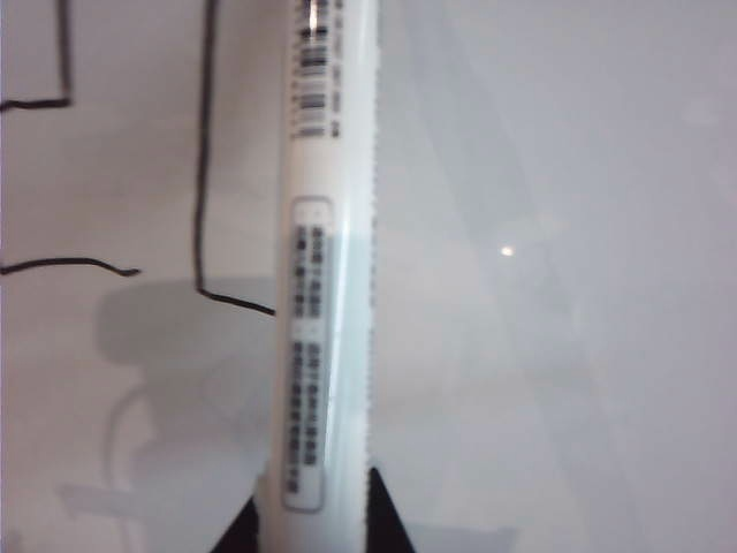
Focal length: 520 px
Is the spot at pixel (317, 353) less than 4 centimetres out from the lens? -> No
Guess how far the spot at pixel (301, 436) is from the lens. [centimeters] -> Around 7.4 centimetres
Is the spot at pixel (343, 490) more than 4.6 centimetres from where the picture was taken? -> Yes
